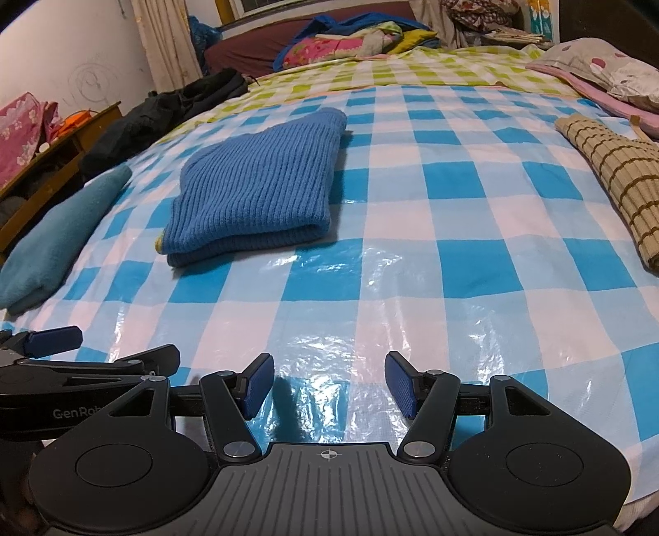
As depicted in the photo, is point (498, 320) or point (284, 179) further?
point (284, 179)

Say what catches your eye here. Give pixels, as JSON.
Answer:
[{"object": "beige striped cloth", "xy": [608, 174]}, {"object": "pillow", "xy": [601, 66]}]

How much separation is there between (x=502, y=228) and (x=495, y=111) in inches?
13.20

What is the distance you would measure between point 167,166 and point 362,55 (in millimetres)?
1442

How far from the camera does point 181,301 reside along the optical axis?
0.241 m

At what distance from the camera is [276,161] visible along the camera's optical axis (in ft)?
0.838

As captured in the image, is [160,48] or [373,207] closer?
[373,207]

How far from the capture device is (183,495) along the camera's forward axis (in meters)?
0.041

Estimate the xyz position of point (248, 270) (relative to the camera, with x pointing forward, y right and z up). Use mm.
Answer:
(245, -66, 12)

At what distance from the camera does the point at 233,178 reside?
26.1 cm

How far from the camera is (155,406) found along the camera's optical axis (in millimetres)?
66

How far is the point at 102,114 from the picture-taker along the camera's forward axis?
3.572ft

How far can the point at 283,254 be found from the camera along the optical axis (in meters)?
0.248

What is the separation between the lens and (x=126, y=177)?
0.495 meters

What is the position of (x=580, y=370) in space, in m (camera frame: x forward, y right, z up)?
(0.127, 0.142, -0.048)

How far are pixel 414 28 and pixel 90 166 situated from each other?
75.78 inches

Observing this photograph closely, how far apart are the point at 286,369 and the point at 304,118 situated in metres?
0.303

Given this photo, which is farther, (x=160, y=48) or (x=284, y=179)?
(x=160, y=48)
